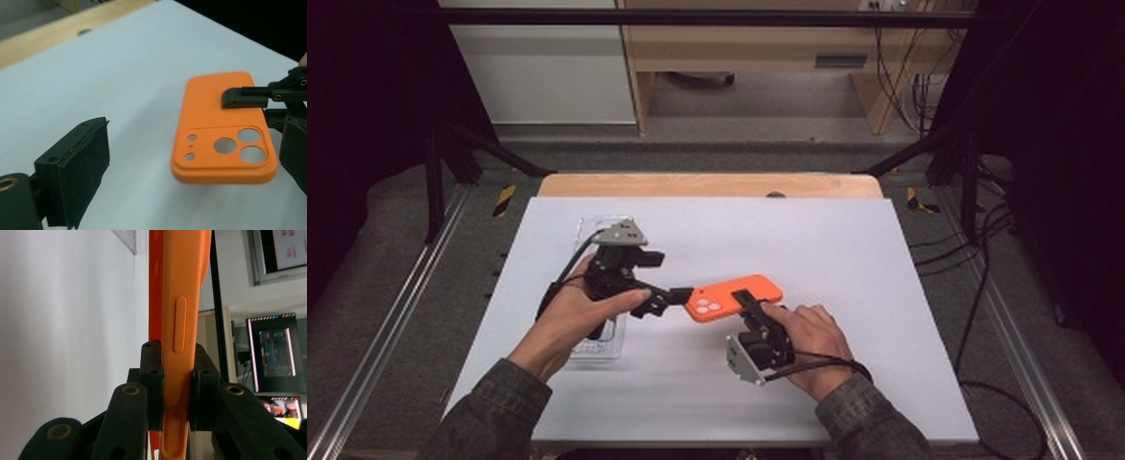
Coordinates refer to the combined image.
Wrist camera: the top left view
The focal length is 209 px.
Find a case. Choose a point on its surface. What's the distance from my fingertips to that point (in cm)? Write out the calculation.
Where the fingertips would meet: at (191, 126), depth ≈ 11.2 cm
Case: at (223, 129), depth ≈ 17.1 cm
Forward = object depth - fingertip depth = 17.1 - 11.2 = 5.9 cm
Right of the fingertips ≈ 3.2 cm
Down from the fingertips ≈ 0.6 cm
Total distance = sqrt(forward^2 + right^2 + down^2) = sqrt(5.9^2 + 3.2^2 + 0.6^2) = 6.7 cm
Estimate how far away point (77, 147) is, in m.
0.07
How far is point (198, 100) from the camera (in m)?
0.21
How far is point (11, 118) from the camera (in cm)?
27.4
